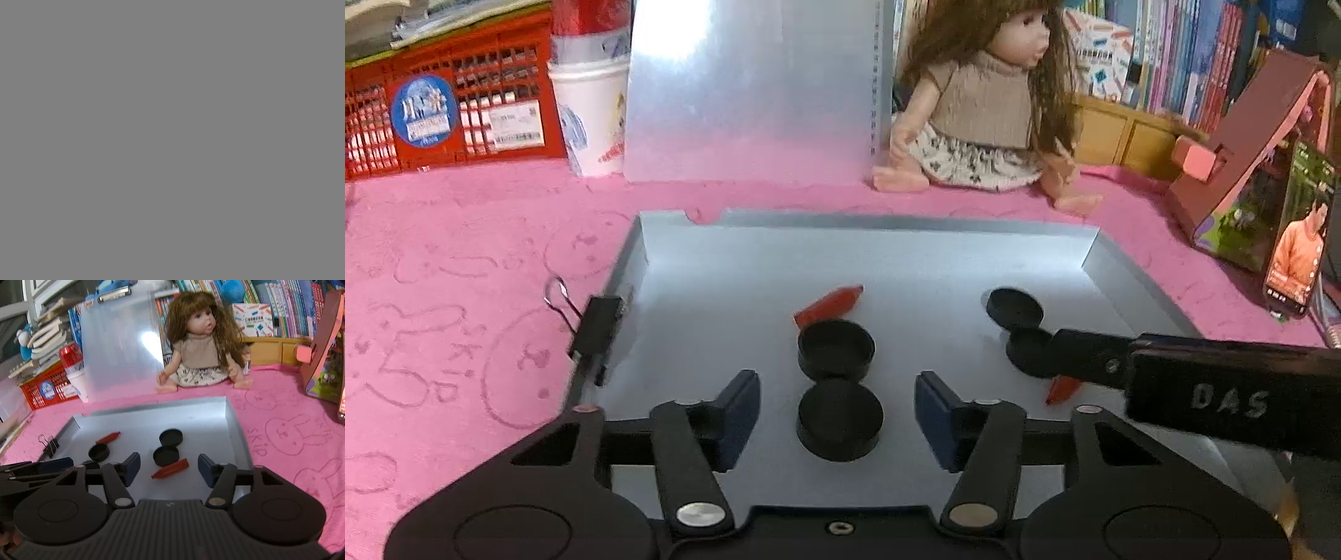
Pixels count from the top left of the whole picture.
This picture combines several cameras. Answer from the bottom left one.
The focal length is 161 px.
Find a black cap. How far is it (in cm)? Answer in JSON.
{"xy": [166, 455], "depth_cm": 19.9}
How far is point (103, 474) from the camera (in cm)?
7.8
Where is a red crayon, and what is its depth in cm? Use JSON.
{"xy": [170, 469], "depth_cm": 17.7}
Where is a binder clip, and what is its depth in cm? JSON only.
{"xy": [50, 445], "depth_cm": 22.2}
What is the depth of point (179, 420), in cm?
25.8
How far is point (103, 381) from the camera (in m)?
0.40
